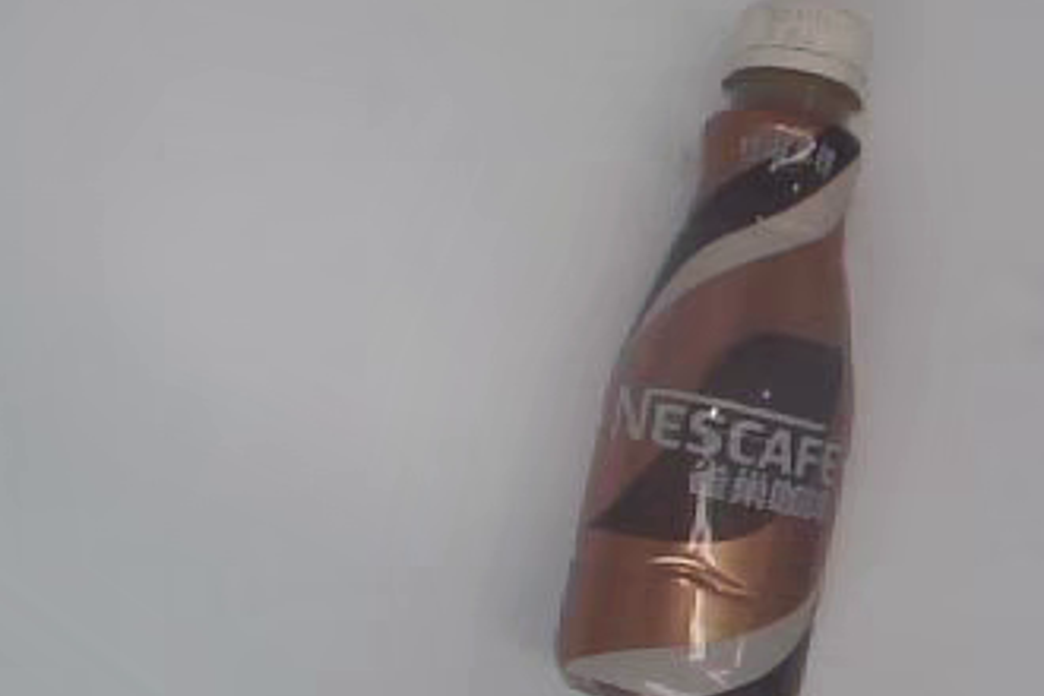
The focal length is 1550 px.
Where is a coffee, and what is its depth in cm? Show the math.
Location: (726, 422)
Edges: (626, 335), (850, 378)
Size in the image = √((850 − 626)² + (378 − 335)²) = 228 px
True size ≈ 5.1 cm
Depth = focal length × true size ÷ size in the image = 1550 × 5.1 ÷ 228 = 34.7 cm
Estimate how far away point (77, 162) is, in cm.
39.0
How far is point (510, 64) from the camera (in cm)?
39.3
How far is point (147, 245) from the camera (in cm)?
39.0
